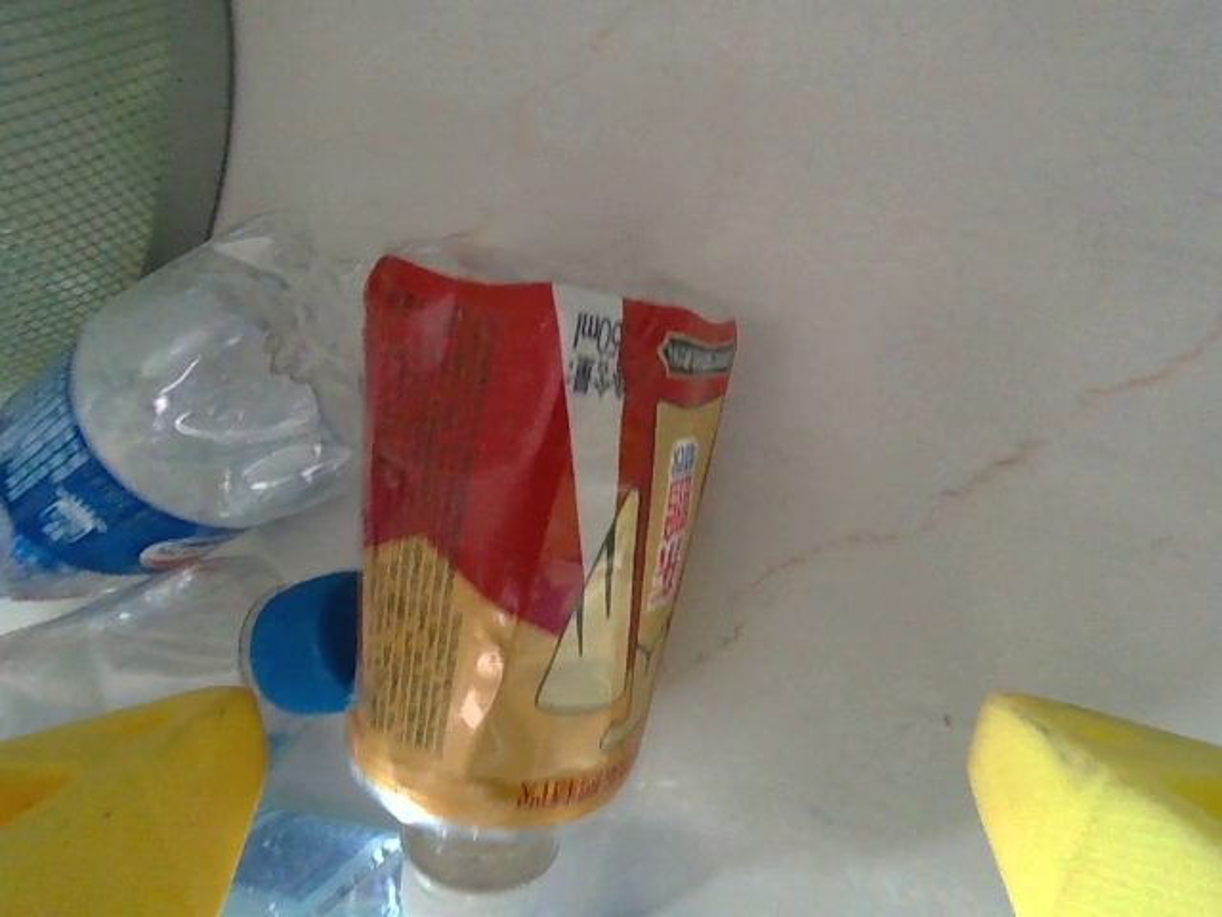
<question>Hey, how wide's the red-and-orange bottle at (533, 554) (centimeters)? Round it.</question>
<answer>Close to 5 centimeters.</answer>
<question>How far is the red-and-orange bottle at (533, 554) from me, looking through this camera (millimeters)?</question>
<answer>That's 111 millimeters.</answer>
